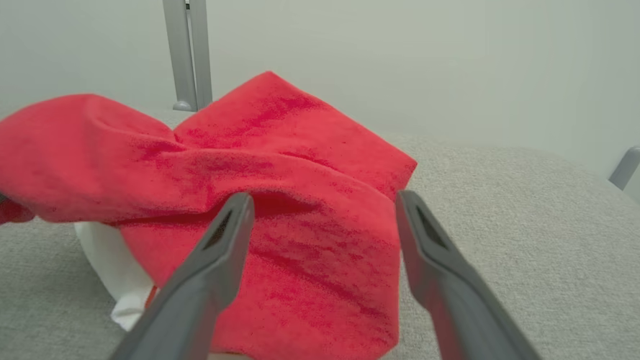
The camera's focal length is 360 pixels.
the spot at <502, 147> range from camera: 16.8 inches
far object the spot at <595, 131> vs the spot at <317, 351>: the spot at <595, 131>
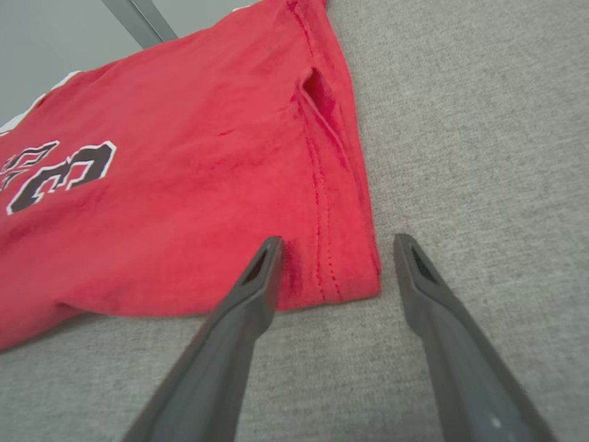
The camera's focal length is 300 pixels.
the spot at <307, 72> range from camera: 5.9 inches
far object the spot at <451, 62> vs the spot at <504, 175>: the spot at <451, 62>
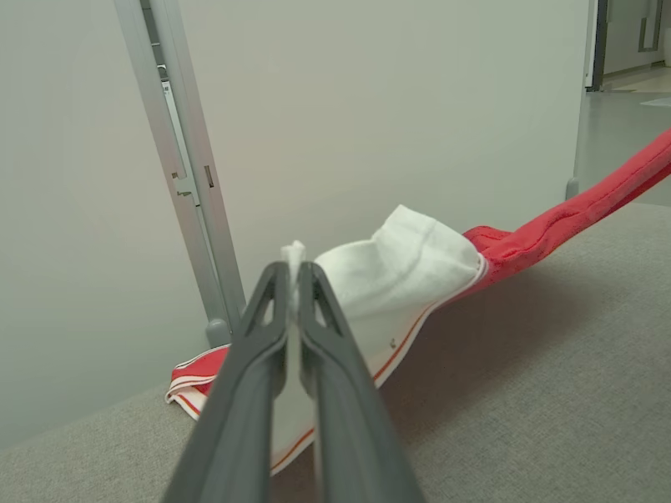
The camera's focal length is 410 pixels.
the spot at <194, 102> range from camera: 23.0 inches
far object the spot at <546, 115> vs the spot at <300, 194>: the spot at <546, 115>
